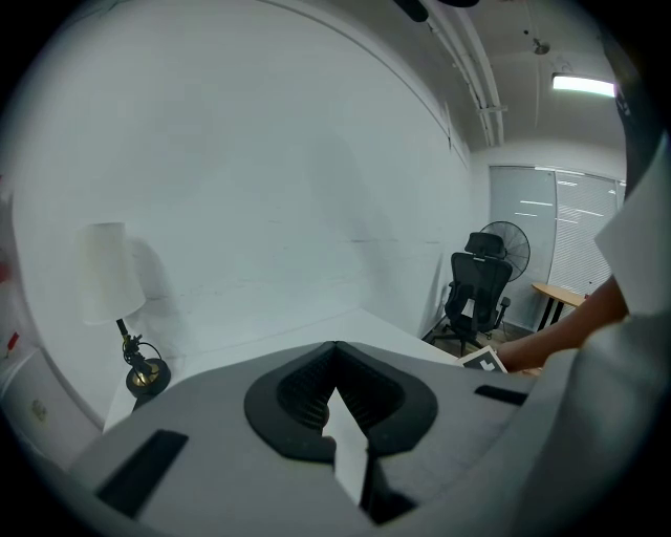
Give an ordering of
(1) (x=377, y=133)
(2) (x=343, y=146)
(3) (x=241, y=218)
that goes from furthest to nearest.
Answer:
(1) (x=377, y=133) → (2) (x=343, y=146) → (3) (x=241, y=218)

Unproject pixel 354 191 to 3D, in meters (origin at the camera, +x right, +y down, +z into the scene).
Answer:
(0.083, -0.289, 0.578)

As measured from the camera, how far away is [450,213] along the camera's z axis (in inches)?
50.40

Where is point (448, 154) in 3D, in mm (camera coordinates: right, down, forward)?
(1093, -1061, 1126)

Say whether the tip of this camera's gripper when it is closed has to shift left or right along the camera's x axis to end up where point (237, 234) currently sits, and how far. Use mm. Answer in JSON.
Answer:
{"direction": "left", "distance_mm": 262}

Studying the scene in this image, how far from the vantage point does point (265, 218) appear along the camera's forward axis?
0.41m

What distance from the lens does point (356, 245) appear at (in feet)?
2.09

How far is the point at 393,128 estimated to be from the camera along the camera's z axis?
25.47 inches

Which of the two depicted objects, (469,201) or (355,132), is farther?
(469,201)

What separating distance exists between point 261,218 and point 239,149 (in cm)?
20.3

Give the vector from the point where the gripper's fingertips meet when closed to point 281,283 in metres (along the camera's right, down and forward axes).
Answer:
(-0.170, 0.003, 0.367)

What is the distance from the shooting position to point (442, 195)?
1.11 m

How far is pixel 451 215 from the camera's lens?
51.51 inches

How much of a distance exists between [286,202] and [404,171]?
691mm

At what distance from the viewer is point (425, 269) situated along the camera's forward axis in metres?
1.09

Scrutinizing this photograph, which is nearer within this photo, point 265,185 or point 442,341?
point 265,185

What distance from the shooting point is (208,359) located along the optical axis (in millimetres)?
339

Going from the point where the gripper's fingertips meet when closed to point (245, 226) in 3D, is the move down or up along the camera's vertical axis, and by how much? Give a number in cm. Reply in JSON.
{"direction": "up", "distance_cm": 16.0}

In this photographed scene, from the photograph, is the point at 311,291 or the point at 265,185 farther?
the point at 311,291

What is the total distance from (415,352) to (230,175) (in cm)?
73.4

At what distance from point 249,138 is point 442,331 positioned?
2.33 metres

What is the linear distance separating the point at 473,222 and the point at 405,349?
2.87m

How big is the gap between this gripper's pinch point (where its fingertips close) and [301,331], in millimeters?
464

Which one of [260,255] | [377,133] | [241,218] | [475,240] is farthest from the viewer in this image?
[475,240]

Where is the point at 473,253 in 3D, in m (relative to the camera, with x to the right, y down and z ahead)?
(1.159, -0.103, 1.059)

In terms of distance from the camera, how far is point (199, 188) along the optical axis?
297 millimetres

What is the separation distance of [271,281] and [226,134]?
43.5 centimetres
